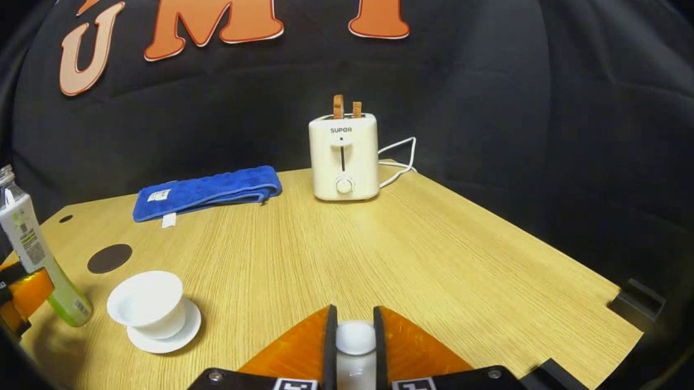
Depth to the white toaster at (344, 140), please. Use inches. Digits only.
17.9
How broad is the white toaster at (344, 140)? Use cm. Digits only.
12.1
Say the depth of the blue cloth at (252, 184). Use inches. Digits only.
21.5
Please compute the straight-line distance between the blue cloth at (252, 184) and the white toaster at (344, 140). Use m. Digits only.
0.236
